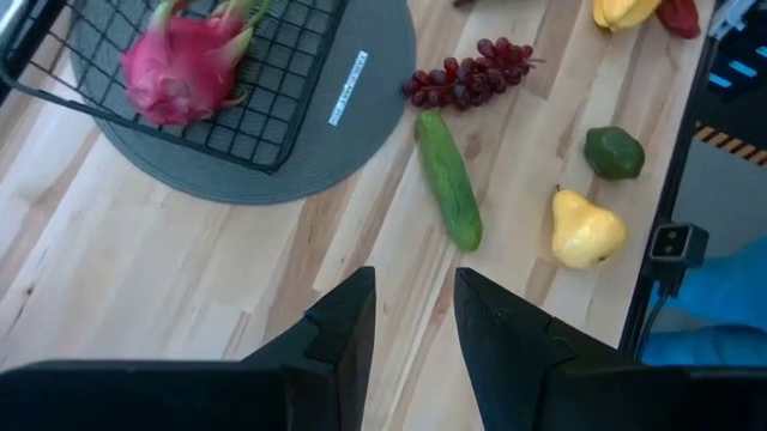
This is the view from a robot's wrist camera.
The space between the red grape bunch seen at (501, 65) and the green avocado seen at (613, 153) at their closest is 10 centimeters.
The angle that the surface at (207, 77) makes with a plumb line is 35 degrees.
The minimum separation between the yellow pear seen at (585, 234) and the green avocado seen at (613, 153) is 5 centimeters.
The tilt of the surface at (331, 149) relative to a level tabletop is 1 degree.
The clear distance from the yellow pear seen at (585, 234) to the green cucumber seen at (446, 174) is 8 centimeters.
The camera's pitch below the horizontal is 79 degrees.
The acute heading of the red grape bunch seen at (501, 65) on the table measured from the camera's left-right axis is 25 degrees.
